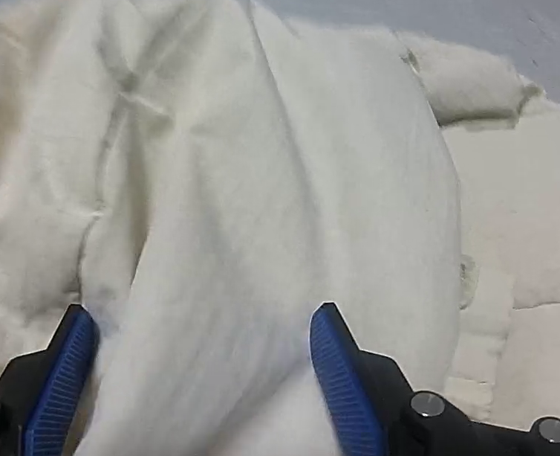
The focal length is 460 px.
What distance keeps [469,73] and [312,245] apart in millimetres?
165

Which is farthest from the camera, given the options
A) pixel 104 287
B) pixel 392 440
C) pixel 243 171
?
pixel 243 171

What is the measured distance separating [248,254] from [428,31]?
361 millimetres

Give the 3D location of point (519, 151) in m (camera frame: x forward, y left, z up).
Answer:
(0.221, -0.131, 0.039)

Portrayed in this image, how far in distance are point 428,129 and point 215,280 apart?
10.7 cm

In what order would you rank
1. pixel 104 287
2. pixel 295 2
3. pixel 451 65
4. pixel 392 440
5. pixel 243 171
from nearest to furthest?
1. pixel 392 440
2. pixel 104 287
3. pixel 243 171
4. pixel 451 65
5. pixel 295 2

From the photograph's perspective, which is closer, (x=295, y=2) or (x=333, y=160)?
(x=333, y=160)

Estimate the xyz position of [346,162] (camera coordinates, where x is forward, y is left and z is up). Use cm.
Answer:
(15.2, -2.3, 2.2)

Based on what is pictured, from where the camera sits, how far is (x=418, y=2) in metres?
0.427

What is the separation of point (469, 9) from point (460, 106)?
26.8 centimetres

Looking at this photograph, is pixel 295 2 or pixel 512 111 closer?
pixel 512 111

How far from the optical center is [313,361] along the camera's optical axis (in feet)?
0.372

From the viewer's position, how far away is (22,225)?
0.393 feet

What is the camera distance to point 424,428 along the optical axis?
0.074 m

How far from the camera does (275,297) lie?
0.120 m

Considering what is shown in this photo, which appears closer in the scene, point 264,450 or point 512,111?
point 264,450

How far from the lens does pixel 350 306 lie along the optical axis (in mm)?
128

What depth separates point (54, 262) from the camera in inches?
4.66

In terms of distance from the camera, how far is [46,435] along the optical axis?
0.069 meters

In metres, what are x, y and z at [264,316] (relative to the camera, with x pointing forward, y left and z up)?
(0.116, 0.004, -0.022)

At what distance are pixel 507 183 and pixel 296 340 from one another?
15.1cm

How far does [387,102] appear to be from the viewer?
0.173m

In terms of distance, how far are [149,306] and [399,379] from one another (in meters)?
0.059
